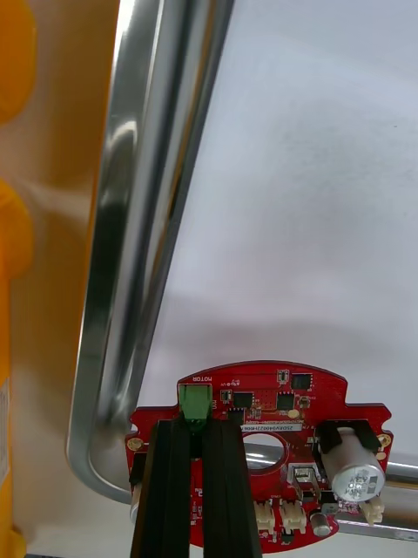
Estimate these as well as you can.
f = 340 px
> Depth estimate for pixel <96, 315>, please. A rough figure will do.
~5 inches
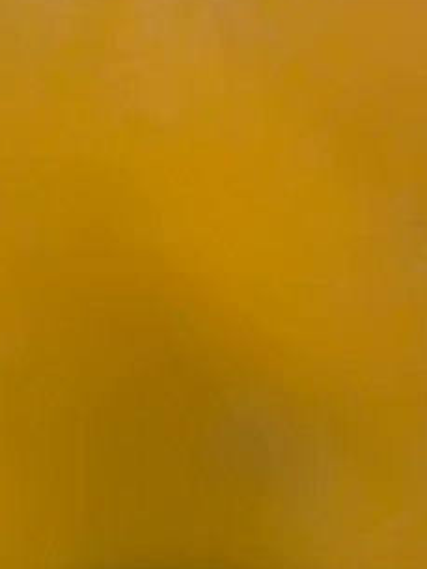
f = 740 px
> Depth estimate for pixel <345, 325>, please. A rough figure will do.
~6 inches
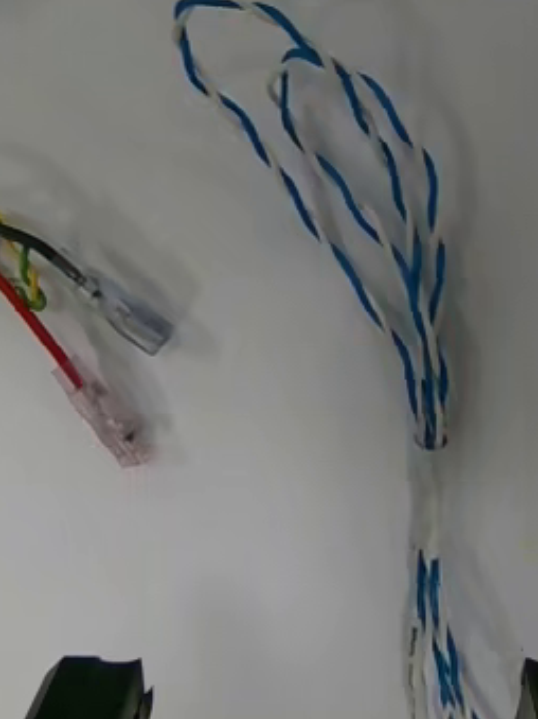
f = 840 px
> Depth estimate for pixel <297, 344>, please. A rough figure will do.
~5 inches
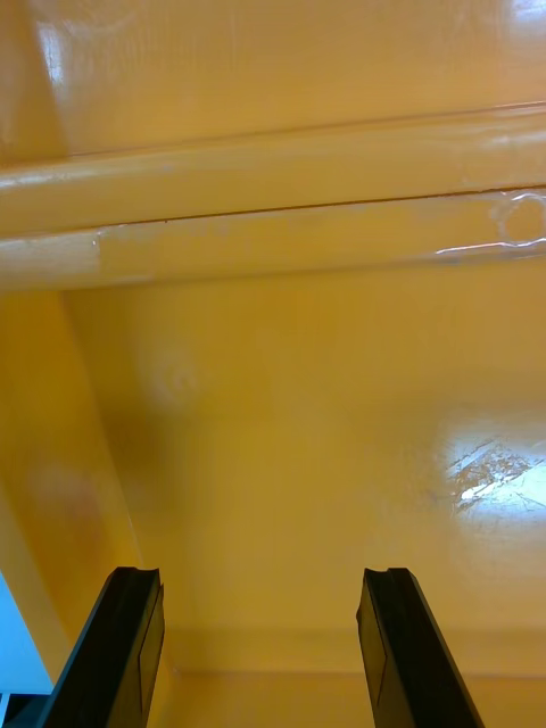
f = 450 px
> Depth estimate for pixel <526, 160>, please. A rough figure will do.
~4 inches
